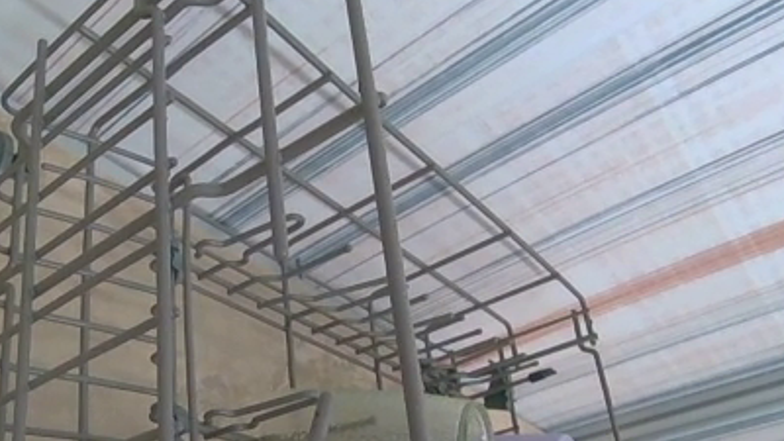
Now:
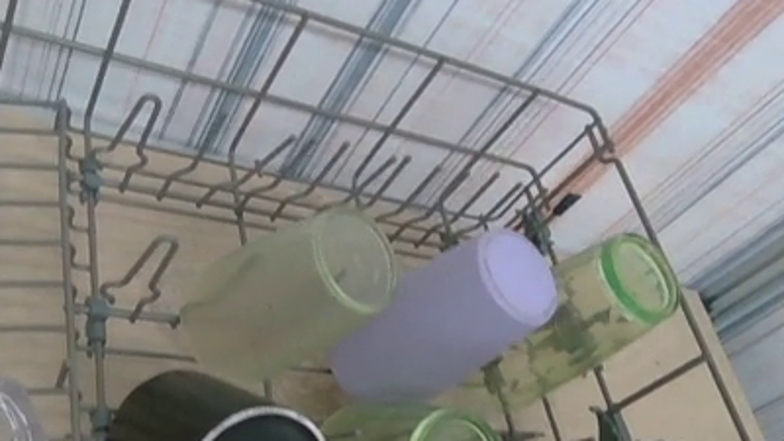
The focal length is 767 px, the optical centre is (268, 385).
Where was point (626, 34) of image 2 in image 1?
[620, 246]
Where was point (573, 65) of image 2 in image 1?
[570, 256]
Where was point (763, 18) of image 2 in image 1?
[712, 266]
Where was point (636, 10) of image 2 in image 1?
[638, 232]
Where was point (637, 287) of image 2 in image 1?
out of view
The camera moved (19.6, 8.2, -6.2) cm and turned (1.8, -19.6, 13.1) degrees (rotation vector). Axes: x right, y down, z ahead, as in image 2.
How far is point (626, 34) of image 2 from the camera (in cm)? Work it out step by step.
Match in image 1: (620, 246)
Lens distortion: small
Without the rotation = (620, 246) rotated by (-1.8, 19.6, -13.1) degrees = (953, 109)
Parallax in x = 953 - 626 = 327 px
Pixels from centre = 953 - 268 = 685 px
Depth = (focal length · move right - pixels from centre · move ahead) / parallax = (767 · 19.6 - 685 · (-6.2)) / 327 = (15033.2 - (-4247)) / 327 = 19280.2 / 327 = 59.0 cm
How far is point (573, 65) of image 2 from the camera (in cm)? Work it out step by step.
Match in image 1: (570, 256)
Lens distortion: small
Without the rotation = (570, 256) rotated by (-1.8, 19.6, -13.1) degrees = (883, 142)
Parallax in x = 883 - 573 = 310 px
Pixels from centre = 883 - 268 = 615 px
Depth = (focal length · move right - pixels from centre · move ahead) / parallax = (767 · 19.6 - 615 · (-6.2)) / 310 = (15033.2 - (-3813)) / 310 = 18846.2 / 310 = 60.8 cm
